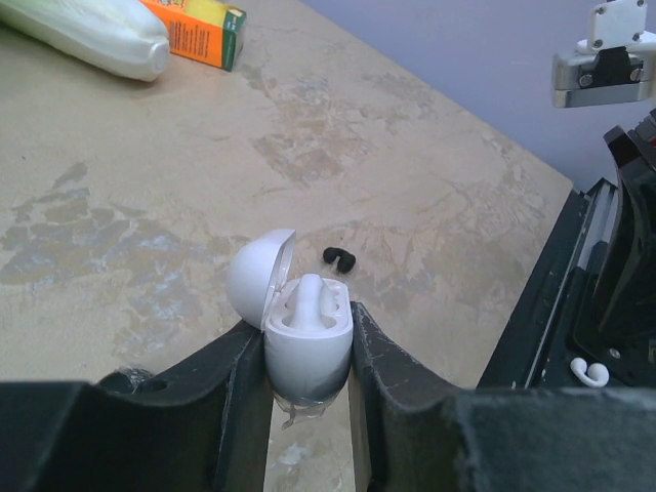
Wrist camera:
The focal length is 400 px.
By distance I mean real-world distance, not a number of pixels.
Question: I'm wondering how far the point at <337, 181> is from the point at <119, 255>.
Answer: 21.1 cm.

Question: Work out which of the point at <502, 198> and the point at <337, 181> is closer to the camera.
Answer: The point at <337, 181>.

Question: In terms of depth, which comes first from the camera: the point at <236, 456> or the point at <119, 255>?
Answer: The point at <236, 456>.

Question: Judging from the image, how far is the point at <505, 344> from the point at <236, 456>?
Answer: 30.8 cm.

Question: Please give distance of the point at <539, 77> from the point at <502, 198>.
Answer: 24.5 cm.

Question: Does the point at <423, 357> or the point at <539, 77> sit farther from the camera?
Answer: The point at <539, 77>.

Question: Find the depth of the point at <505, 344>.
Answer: 33.5 cm.

